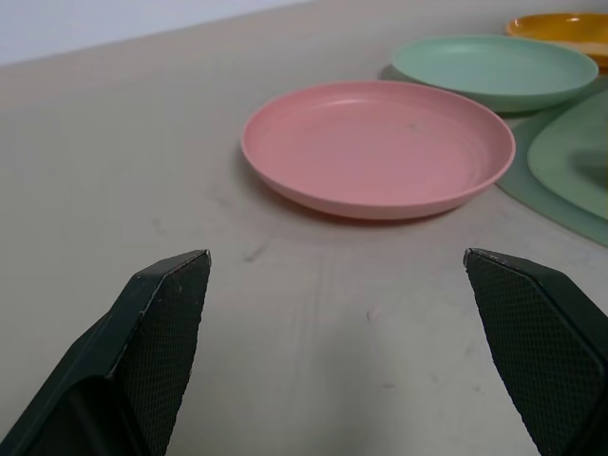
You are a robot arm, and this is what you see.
The actual distance between the surface at x=522, y=363 and the surface at x=414, y=376 is close to 3 inches.
The actual distance between the surface at x=407, y=301 and the surface at x=548, y=321 is close to 5 inches.
The actual distance between the surface at x=588, y=375 and the surface at x=393, y=351 is close to 4 inches.
